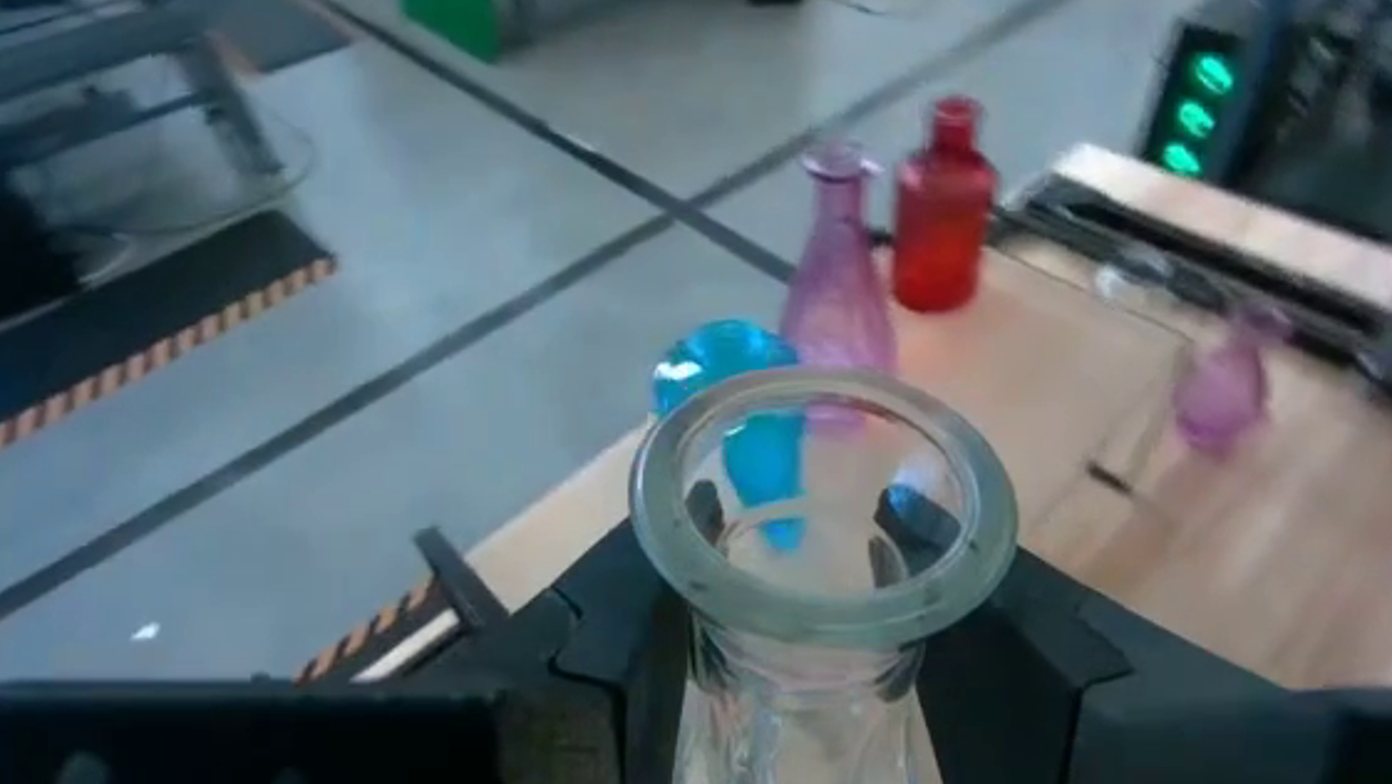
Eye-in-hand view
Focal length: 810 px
I'm curious how wide the red vase at (944, 177) is. Answer in centimeters. Tell me briefly. Answer: About 5.4 centimetres.
Let me know the depth of the pink vase at (1219, 393). Answer in centimeters. Tell me briefly. Answer: Somewhere near 58.1 centimetres.
What's the real length of the red vase at (944, 177), longest dimension in centimeters? Tell me briefly. Answer: Probably 13.0 centimetres.
How far does the camera sit from the red vase at (944, 177) in centimeters? Tell me briefly. Answer: About 45.8 centimetres from the camera.
